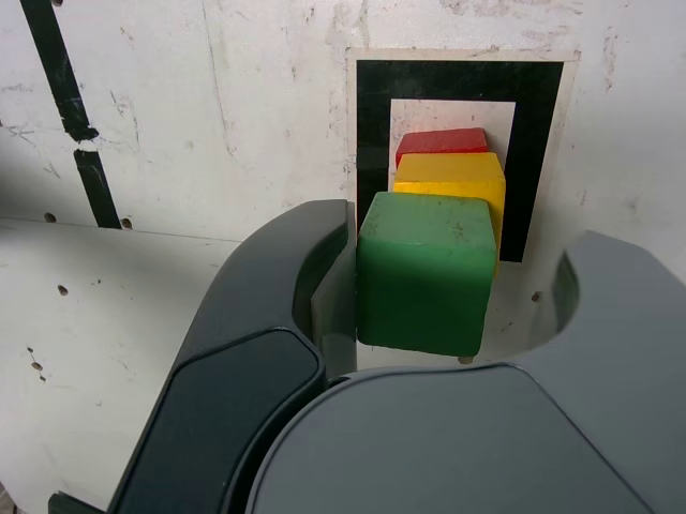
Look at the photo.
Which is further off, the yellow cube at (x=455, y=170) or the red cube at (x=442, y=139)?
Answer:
red cube
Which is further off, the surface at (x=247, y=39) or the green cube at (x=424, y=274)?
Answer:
surface at (x=247, y=39)
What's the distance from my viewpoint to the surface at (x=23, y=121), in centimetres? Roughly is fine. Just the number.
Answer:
27
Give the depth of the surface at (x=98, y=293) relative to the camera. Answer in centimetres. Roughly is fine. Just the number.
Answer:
33
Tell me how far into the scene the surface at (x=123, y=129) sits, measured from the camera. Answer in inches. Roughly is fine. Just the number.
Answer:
10
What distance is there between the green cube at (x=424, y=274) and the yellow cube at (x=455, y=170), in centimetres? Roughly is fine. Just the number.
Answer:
6
